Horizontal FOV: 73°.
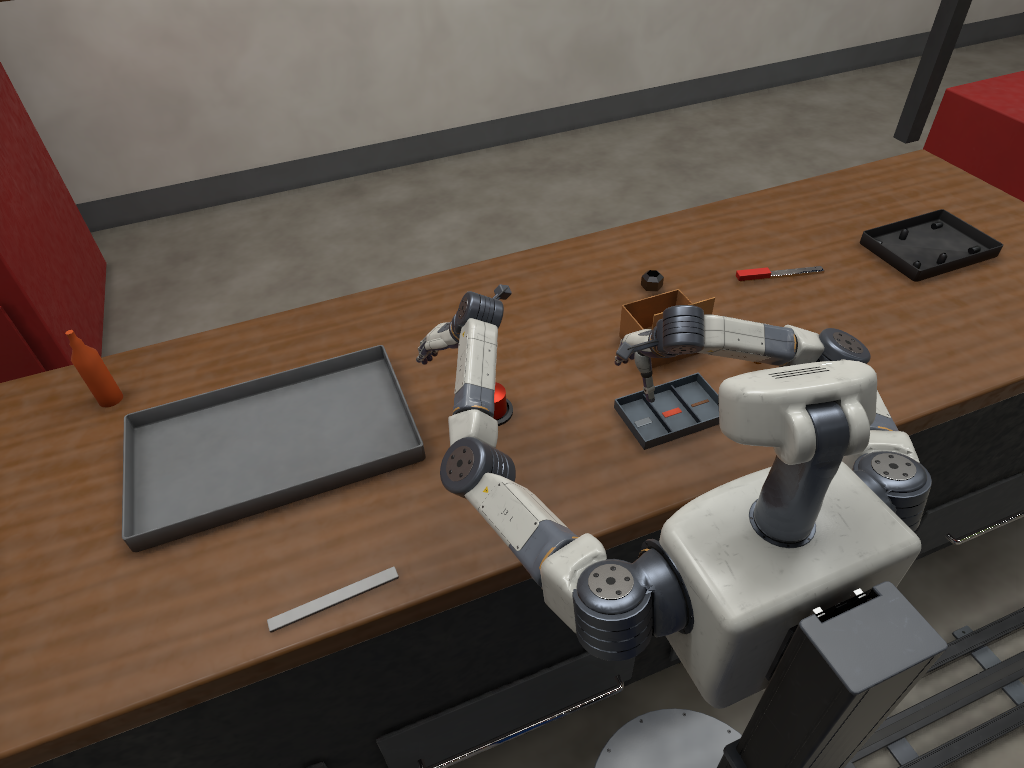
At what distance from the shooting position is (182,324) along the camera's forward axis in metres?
3.38

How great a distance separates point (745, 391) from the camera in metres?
0.76

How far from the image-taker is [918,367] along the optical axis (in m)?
1.65

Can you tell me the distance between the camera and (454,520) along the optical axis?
138.5 cm

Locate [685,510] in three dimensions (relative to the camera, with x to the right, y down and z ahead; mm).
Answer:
(224, 163, 898)

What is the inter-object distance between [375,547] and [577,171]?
3490 mm

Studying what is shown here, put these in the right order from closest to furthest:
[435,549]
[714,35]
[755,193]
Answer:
[435,549]
[755,193]
[714,35]

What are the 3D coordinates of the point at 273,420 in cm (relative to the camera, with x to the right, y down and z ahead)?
(-54.8, 8.4, 159.6)

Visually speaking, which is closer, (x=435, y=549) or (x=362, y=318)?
(x=435, y=549)

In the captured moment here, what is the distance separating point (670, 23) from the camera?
179.28 inches

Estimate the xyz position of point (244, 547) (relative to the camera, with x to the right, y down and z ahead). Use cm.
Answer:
(-52.3, 32.0, 135.9)

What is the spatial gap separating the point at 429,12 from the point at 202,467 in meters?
3.37

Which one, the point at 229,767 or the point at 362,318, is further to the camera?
the point at 362,318

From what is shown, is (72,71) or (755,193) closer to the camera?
(755,193)

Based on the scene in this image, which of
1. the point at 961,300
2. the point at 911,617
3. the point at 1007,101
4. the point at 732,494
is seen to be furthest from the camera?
the point at 1007,101

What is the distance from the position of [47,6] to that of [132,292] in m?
1.38

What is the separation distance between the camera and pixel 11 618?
1268 millimetres

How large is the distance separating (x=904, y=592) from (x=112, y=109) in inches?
167.31

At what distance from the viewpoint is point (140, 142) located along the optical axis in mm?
3841

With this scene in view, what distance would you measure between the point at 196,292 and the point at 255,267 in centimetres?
32.6

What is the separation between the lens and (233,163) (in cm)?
409.6

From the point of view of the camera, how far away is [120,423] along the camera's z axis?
1.62 meters

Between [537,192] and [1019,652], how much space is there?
3176mm
